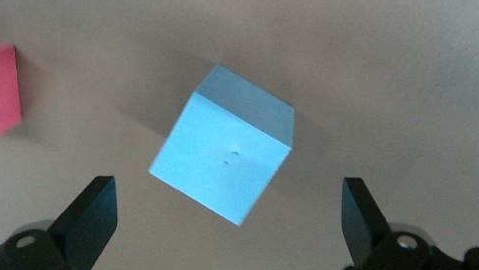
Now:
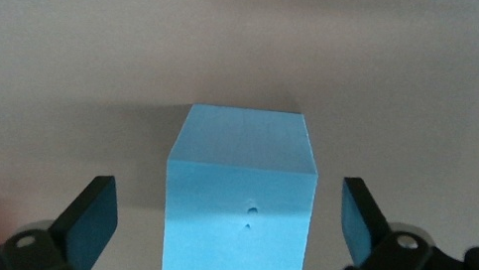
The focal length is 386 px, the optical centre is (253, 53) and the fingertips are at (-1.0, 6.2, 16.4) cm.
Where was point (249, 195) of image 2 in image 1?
[237, 141]
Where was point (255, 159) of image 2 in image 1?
[252, 119]
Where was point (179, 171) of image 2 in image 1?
[198, 102]
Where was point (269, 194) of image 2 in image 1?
[251, 146]
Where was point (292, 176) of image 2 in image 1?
[273, 141]
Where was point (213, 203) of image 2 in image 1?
[210, 137]
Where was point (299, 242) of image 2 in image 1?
[256, 190]
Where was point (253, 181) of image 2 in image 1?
[245, 133]
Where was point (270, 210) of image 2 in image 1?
[247, 158]
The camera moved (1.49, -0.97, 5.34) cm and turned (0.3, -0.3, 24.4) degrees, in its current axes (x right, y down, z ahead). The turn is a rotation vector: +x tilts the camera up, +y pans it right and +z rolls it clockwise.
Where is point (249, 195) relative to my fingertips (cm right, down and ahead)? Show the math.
Match in image 1: (237, 141)
Lens distortion: small
Without the rotation = (237, 141) rotated by (-0.3, 0.3, -24.4) degrees = (277, 141)
Shift in y = 141 - 195 = -54 px
Pixels from centre = 141 - 53 = 88 px
Depth = (focal length · move down - pixels from centre · move ahead) / shift = (386 · (-0.97) - 88 · 5.34) / (-54) = (-374.42 - 469.92) / (-54) = -844.34 / (-54) = 15.6 cm
Right of the camera = (x - centre x) · depth / focal length = (249 - 253) · 15.6 / 386 = -0.2 cm
Down from the camera = (y - centre y) · depth / focal length = (195 - 53) · 15.6 / 386 = 5.7 cm
Offset = (right, down, depth) - fingertips = (-0.2, 5.7, 15.6) - (-1.0, 6.2, 16.4) = (0.8, -0.5, -0.8) cm
Between the fingers? yes
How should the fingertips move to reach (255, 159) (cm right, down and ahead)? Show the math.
Match in image 1: (252, 119)
Lens distortion: small
Without the rotation = (252, 119) rotated by (-0.3, 0.3, -24.4) degrees = (282, 115)
Shift in y = 115 - 159 = -44 px
Pixels from centre = 115 - 53 = 62 px
Depth = (focal length · move down - pixels from centre · move ahead) / shift = (386 · (-0.97) - 62 · 5.34) / (-44) = (-374.42 - 331.08) / (-44) = -705.5 / (-44) = 16.0 cm
Right of the camera = (x - centre x) · depth / focal length = (255 - 253) · 16.0 / 386 = 0.1 cm
Down from the camera = (y - centre y) · depth / focal length = (159 - 53) · 16.0 / 386 = 4.4 cm
Offset = (right, down, depth) - fingertips = (0.1, 4.4, 16.0) - (-1.0, 6.2, 16.4) = (1.1, -1.8, -0.4) cm
Between the fingers? no
